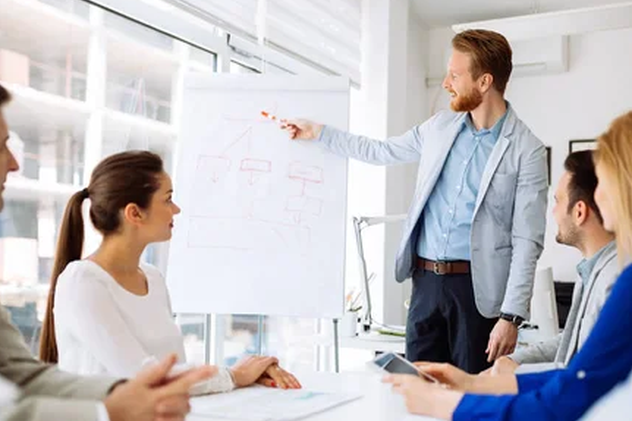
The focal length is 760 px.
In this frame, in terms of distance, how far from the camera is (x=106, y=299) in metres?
1.74

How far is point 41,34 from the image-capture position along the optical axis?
123 inches

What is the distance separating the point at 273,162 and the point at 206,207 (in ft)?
1.08

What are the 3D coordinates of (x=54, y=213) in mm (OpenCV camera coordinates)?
(-1101, 12, 3186)

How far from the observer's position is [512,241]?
2763mm

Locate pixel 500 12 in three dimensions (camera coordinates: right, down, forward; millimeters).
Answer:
(1401, -1501, 5898)

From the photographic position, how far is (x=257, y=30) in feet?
13.8

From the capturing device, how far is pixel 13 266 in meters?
3.00

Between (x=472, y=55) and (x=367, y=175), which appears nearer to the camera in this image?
(x=472, y=55)

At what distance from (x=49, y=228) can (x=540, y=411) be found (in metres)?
2.43

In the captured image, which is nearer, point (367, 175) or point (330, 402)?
point (330, 402)

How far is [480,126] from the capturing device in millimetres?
2866

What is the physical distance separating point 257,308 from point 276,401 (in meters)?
1.49

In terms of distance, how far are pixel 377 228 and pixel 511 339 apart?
2.74m

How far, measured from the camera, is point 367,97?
17.7ft

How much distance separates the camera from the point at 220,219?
3.06m

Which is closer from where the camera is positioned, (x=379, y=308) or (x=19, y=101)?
(x=19, y=101)

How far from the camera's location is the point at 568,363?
1.78 meters

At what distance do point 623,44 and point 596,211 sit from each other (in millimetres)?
4257

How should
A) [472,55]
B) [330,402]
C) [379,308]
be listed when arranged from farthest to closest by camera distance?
[379,308] → [472,55] → [330,402]

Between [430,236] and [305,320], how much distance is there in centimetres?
254

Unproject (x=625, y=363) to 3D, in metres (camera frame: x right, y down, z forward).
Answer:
(0.47, 0.23, 1.15)

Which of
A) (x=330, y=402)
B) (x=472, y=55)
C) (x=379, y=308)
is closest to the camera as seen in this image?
(x=330, y=402)
